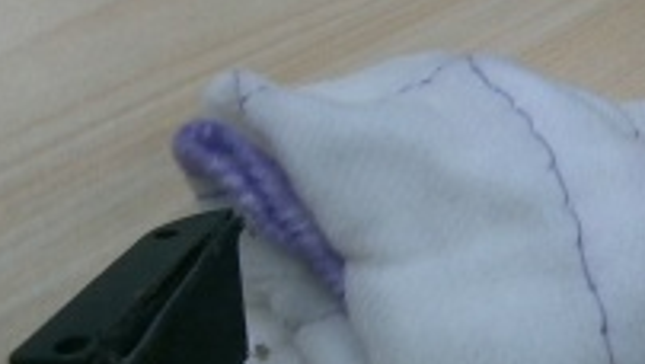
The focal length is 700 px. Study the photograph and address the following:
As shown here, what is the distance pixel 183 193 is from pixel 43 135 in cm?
3.1

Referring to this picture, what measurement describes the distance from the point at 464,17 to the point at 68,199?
0.325 ft

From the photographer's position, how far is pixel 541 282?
89mm

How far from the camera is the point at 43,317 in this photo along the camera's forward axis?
0.133 metres

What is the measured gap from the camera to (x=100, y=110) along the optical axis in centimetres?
15.7

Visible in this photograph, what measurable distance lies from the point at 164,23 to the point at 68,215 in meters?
0.051

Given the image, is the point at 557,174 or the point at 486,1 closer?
the point at 557,174

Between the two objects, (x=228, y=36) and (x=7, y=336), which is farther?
(x=228, y=36)

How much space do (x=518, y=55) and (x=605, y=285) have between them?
9.1 cm

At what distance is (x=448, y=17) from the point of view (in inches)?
6.78

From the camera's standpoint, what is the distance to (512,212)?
0.093 meters

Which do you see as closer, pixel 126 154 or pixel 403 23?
pixel 126 154

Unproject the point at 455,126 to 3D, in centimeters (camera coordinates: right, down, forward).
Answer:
(2.0, -0.8, 10.0)

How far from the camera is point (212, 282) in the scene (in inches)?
3.46

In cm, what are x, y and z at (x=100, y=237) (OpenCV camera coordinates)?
(-4.1, 1.1, 14.1)

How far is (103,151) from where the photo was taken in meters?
0.151

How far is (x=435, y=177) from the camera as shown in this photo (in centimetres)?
9.6
